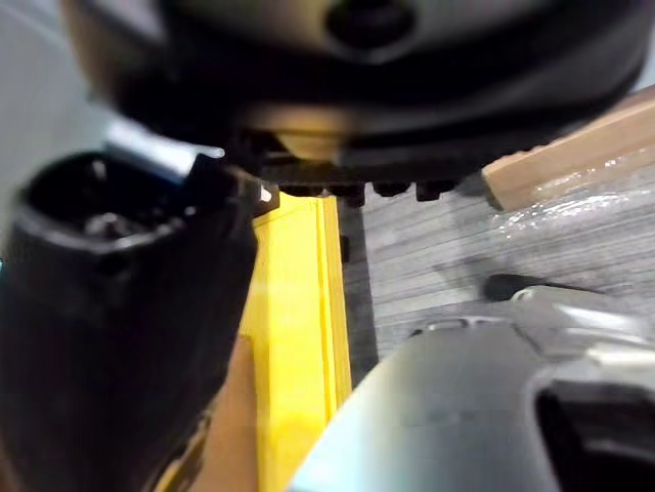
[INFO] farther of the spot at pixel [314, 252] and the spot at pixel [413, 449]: the spot at pixel [314, 252]
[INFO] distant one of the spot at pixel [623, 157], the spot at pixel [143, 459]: the spot at pixel [623, 157]
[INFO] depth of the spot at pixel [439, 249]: 668 mm
